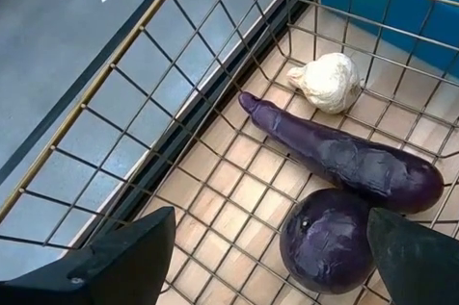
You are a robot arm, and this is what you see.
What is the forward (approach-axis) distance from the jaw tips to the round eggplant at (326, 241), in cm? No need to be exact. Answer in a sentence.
Along the tool axis, the round eggplant at (326, 241) sits beyond the tool tip by 6 cm.
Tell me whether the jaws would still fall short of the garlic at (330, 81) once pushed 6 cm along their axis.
yes
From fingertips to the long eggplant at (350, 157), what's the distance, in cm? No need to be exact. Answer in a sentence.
Distance from the claw tips to the long eggplant at (350, 157) is estimated at 12 cm.
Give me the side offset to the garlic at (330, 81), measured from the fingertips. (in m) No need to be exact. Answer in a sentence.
The off-center distance of the garlic at (330, 81) from the gripper centerline is 0.05 m right.
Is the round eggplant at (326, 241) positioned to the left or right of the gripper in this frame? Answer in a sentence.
Compared with the jaws, the round eggplant at (326, 241) is off to the right.
